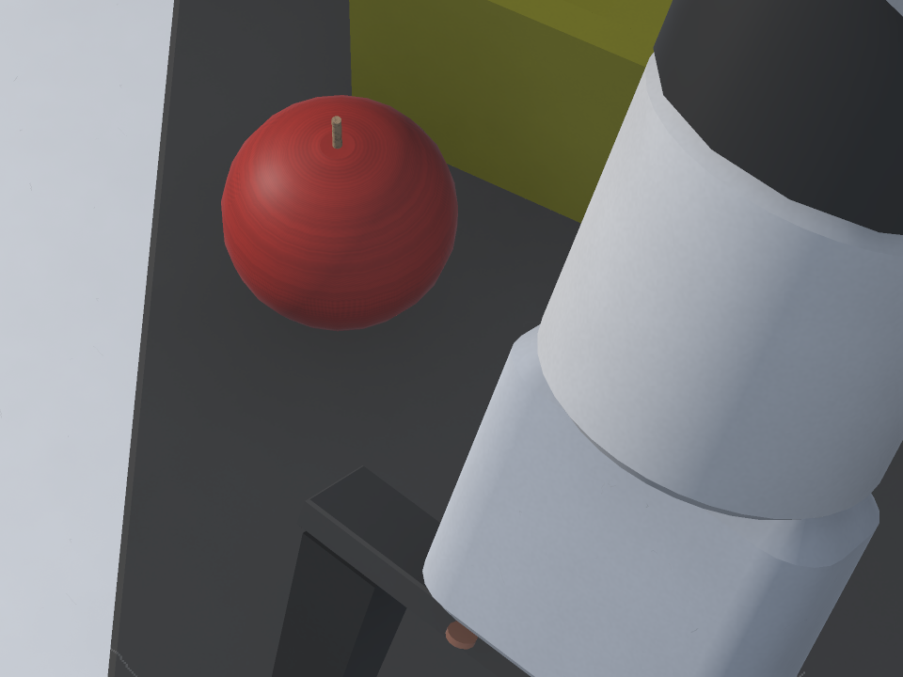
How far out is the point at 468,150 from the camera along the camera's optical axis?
714 millimetres

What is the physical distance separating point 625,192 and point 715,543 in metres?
0.055

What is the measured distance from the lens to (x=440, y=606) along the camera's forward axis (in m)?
0.404

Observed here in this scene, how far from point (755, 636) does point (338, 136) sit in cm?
30.9

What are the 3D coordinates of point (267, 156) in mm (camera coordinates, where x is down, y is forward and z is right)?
(-47, 657, -47)

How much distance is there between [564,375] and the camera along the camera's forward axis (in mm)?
354

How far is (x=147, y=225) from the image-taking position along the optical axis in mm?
1646

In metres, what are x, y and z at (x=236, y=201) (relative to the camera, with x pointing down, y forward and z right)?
(-0.035, 0.660, -0.056)

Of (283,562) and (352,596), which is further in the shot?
(283,562)

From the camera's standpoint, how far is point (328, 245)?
0.648m

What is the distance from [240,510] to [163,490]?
0.021 metres

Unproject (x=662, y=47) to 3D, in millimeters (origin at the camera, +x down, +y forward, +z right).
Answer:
(-38, 337, 28)

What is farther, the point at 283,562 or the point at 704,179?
the point at 283,562

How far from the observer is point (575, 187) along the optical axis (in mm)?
702

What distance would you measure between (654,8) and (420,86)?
90 millimetres

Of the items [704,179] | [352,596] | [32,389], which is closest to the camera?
[704,179]

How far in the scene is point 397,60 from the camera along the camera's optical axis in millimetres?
699

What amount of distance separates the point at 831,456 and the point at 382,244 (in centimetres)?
31.6

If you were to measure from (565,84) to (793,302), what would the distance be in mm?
348

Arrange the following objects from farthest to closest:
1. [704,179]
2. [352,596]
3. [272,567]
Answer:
1. [272,567]
2. [352,596]
3. [704,179]

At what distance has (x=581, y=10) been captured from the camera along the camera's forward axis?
658 mm

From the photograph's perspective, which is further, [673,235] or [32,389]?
[32,389]

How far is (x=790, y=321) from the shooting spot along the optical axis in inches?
12.95
